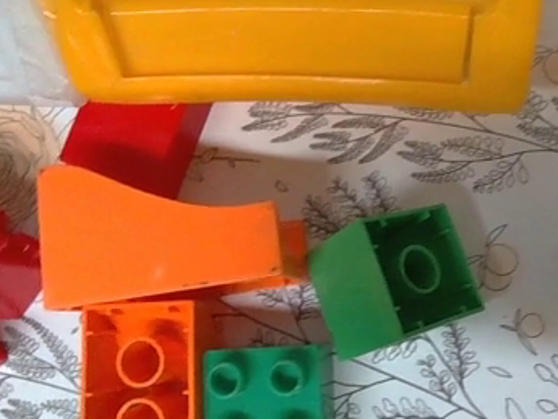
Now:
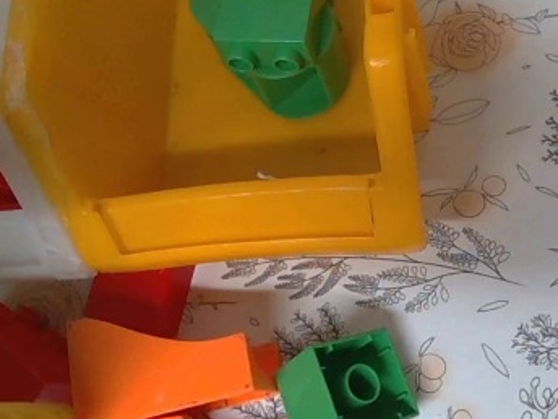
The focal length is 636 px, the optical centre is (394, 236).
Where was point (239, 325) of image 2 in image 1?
[262, 189]
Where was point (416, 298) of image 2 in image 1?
[487, 175]
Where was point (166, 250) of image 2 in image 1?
[184, 78]
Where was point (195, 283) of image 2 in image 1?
[207, 133]
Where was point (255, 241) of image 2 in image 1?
[305, 76]
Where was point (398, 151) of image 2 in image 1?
out of view
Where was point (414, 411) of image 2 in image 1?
[481, 306]
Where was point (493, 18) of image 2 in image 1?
out of view
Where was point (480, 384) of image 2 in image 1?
out of view
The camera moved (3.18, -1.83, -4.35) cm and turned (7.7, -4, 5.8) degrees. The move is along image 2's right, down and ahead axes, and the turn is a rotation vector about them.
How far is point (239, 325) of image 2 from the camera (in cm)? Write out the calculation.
Match in image 1: (262, 189)
Lens distortion: small
With the camera's turn undone = (262, 189) rotated by (-7.7, 4, -5.8) degrees = (308, 286)
Shift in x = 308 - 239 = 69 px
Pixels from centre = 308 - 394 = -86 px
Depth = (focal length × move right - pixels from centre × move ahead) / shift = (636 × 3.18 - (-86) × (-4.35)) / 69 = (2022.48 - 374.1) / 69 = 1648.38 / 69 = 23.9 cm
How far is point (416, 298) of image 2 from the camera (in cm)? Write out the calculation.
Match in image 1: (487, 175)
Lens distortion: small
With the camera's turn undone = (487, 175) rotated by (-7.7, 4, -5.8) degrees = (530, 249)
Shift in x = 530 - 416 = 114 px
Pixels from centre = 530 - 394 = 136 px
Depth = (focal length × move right - pixels from centre × move ahead) / shift = (636 × 3.18 - 136 × (-4.35)) / 114 = (2022.48 - (-591.6)) / 114 = 2614.08 / 114 = 22.9 cm
